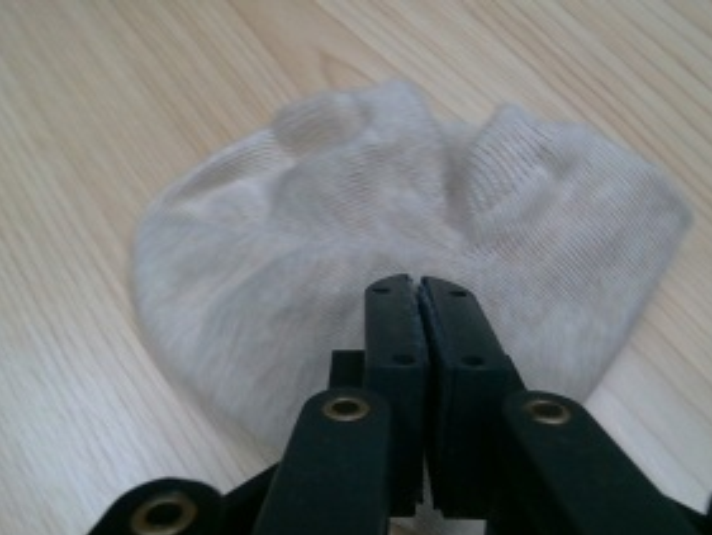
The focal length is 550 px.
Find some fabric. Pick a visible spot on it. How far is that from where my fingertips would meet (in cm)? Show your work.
Where the fingertips would meet: pixel (412, 336), depth ~ 11.2 cm
Fabric: pixel (368, 191), depth ~ 13.1 cm
Ahead = object depth - fingertip depth = 13.1 - 11.2 = 1.9 cm
Right of the fingertips ~ -0.9 cm
Down from the fingertips ~ -3.3 cm
Distance = sqrt(ahead**2 + right**2 + down**2) = sqrt(1.9**2 + (-0.9)**2 + (-3.3)**2) = 3.9 cm
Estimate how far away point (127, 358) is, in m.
0.11
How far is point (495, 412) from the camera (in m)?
0.07
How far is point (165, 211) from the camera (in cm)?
12.7
